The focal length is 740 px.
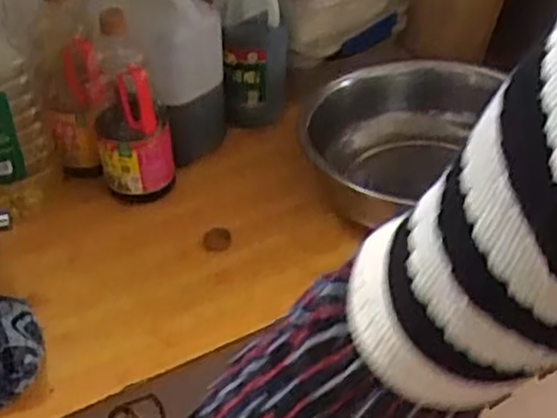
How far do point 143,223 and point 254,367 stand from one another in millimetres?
722

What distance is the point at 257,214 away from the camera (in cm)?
109.1

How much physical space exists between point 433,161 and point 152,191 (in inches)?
18.06

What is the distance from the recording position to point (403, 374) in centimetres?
32.0

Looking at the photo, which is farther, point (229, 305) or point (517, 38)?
point (517, 38)

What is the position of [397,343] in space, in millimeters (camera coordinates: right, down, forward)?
(51, 58, 315)

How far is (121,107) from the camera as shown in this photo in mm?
1031

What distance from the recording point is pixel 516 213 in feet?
0.83

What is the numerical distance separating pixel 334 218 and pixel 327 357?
2.490 feet

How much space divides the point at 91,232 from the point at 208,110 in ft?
0.90

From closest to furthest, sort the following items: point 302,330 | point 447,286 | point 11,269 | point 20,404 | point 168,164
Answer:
1. point 447,286
2. point 302,330
3. point 20,404
4. point 11,269
5. point 168,164

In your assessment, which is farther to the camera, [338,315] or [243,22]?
[243,22]

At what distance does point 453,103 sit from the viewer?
1.20 metres

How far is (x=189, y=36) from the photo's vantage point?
1.08 meters

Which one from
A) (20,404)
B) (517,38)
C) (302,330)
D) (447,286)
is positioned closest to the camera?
(447,286)

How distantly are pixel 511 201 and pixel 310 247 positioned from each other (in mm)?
811

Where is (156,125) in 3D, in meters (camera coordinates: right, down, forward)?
(-0.181, -0.122, 1.114)

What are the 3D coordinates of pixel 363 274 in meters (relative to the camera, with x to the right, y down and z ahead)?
(0.039, 0.031, 0.341)

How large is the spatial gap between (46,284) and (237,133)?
0.45 m

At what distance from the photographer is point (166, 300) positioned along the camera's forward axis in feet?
3.22

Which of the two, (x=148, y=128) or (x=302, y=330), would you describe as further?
(x=148, y=128)

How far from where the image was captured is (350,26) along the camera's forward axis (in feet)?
4.32

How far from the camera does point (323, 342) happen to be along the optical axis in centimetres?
34.5
